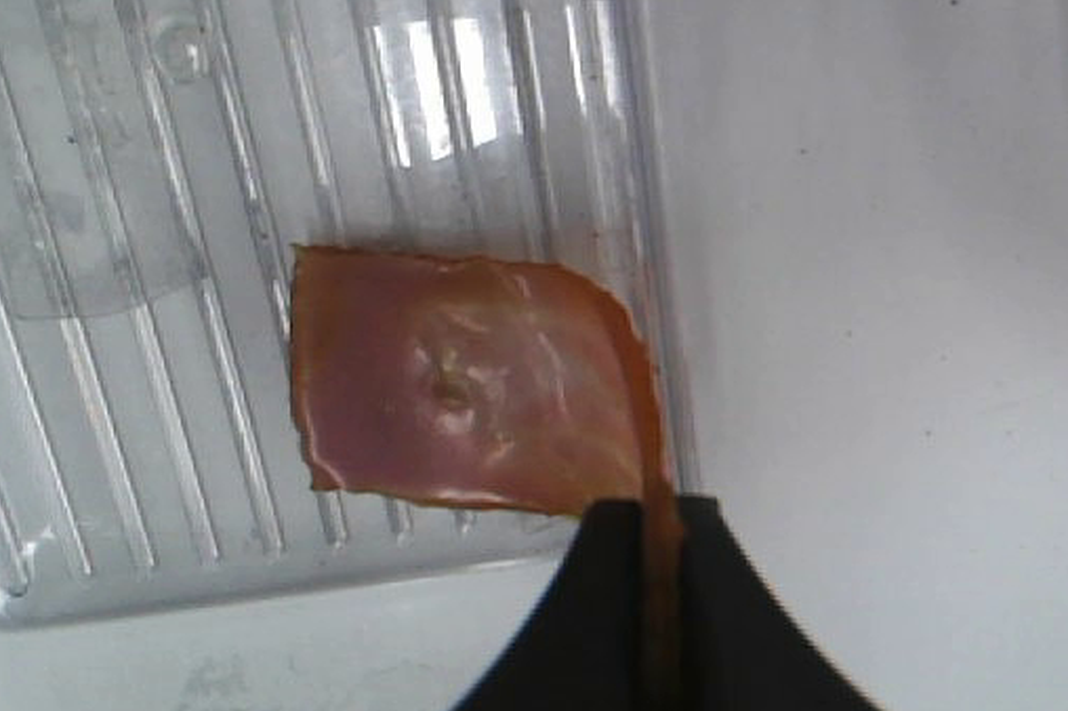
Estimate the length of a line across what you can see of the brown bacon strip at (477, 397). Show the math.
True size ≈ 4.0 cm
Endpoints: (470, 507), (488, 259)
Size in the image = √((488 − 470)² + (507 − 259)²) = 249 px
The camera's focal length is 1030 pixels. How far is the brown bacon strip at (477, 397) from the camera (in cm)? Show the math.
Distance = focal length × true size ÷ size in the image = 1030 × 4.0 ÷ 249 = 16.5 cm
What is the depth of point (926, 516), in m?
0.187
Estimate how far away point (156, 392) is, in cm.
17.0
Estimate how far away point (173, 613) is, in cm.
18.3
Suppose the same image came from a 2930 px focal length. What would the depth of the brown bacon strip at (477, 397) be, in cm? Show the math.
Distance = focal length × true size ÷ size in the image = 2930 × 4.0 ÷ 249 = 47.1 cm
